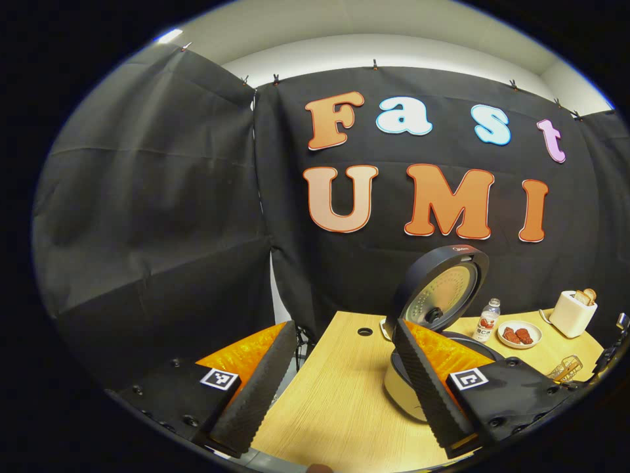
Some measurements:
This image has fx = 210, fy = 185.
Query: What's the z-distance of the spot at (274, 204) from the camera?
Result: About 37.9 inches.
Query: Who's closer to the camera, the spot at (314, 204) or the spot at (186, 215)?
Result: The spot at (186, 215).
Query: The spot at (413, 288) or the spot at (488, 213), farther from camera?
Result: The spot at (488, 213).
Query: Give me the depth of the spot at (208, 104).
Result: About 23.5 inches.
Query: Where along the depth axis is the spot at (318, 184), counting from the camera?
Result: About 34.6 inches.
Query: what's the real distance the spot at (488, 213) to the spot at (274, 204)
Result: About 36.3 inches.
